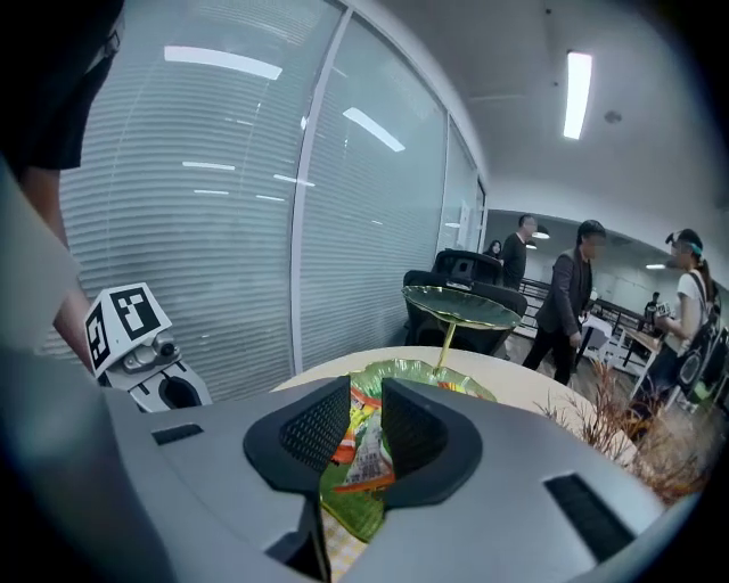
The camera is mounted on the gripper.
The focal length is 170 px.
Operator: Let me know the depth of the spot at (355, 356). Measure in millimetres. Number only.
Robot: 531
Operator: Tell me the distance between the camera and the spot at (404, 255). Measure in millimetres. Number only.
Robot: 977
Operator: How far is the spot at (500, 216) from me, looking through this camera? Measure in millimetres. Number only.
Robot: 2570
Operator: What's the depth of the spot at (442, 229) in this frame? Measure in millimetres. Number only.
Robot: 1280
